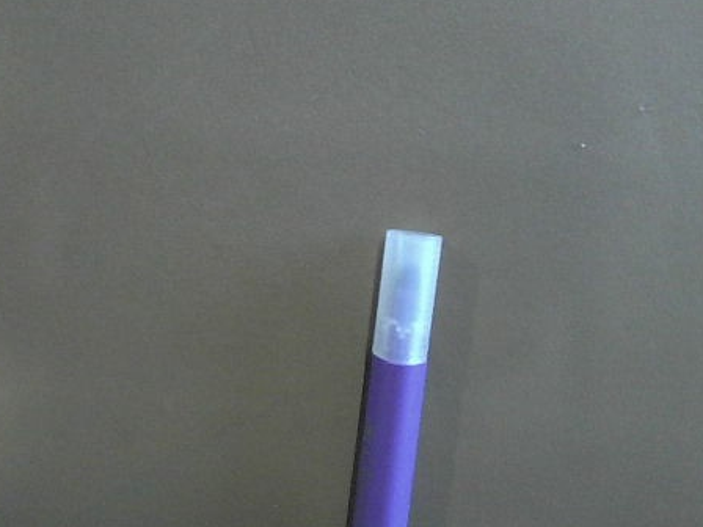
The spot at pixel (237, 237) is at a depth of 20.6 cm.
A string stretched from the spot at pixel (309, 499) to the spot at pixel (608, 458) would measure 8.9 cm.
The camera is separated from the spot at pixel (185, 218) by 20.5 cm.
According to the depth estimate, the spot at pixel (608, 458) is 21.9 cm from the camera.
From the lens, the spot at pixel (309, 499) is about 21.6 cm away.
